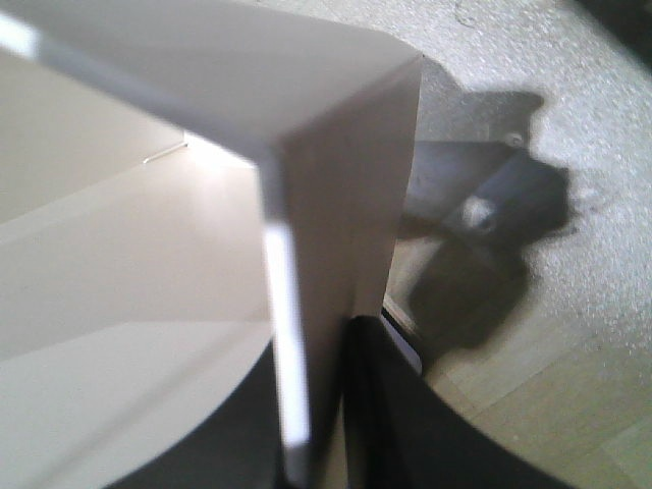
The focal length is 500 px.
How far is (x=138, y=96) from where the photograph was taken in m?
0.069

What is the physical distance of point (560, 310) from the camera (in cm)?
64.6

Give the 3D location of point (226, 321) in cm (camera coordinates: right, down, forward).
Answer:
(-6.0, 5.6, 30.0)

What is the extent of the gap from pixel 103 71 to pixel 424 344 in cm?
71.8

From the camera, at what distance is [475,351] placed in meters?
0.712

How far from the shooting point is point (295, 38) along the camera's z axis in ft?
0.456

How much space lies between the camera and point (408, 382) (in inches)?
3.44

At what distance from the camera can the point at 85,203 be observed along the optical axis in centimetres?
41.2

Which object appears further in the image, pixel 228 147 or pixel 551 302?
pixel 551 302

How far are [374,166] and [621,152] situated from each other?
21.68 inches

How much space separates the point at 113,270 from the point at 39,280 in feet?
0.140

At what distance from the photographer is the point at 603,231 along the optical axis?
609 millimetres

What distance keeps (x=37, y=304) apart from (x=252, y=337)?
0.132 metres

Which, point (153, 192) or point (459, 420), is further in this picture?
point (153, 192)

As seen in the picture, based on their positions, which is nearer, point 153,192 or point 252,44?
point 252,44

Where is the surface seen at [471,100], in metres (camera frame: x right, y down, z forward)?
(0.178, -0.160, 0.637)

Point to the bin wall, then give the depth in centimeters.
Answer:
[326, 203], 8.9 centimeters

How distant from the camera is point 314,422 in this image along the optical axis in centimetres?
9.0
